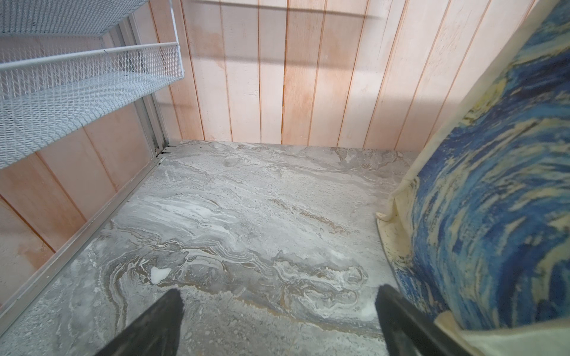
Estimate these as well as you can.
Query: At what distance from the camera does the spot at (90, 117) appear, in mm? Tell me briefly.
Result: Along the camera's viewing axis, the spot at (90, 117) is 177 mm out.
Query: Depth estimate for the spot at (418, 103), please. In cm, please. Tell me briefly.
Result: Seen from the camera, the spot at (418, 103) lies at a depth of 42.2 cm.
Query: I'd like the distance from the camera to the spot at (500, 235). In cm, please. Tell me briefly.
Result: The spot at (500, 235) lies at roughly 13.3 cm from the camera.
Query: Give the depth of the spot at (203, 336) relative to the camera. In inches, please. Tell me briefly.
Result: From the lens, the spot at (203, 336) is about 6.8 in away.
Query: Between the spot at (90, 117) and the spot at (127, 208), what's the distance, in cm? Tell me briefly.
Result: A string stretched from the spot at (90, 117) to the spot at (127, 208) would measure 15.1 cm.
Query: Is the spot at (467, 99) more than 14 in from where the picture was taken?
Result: no
